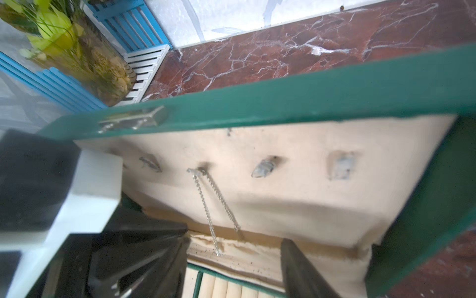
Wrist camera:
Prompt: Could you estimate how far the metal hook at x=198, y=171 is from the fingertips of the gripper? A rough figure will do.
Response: around 5 cm

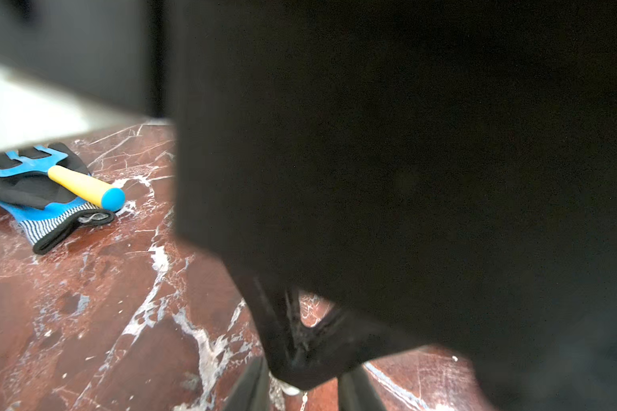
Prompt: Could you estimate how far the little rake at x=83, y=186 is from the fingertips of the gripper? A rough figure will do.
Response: around 31 cm

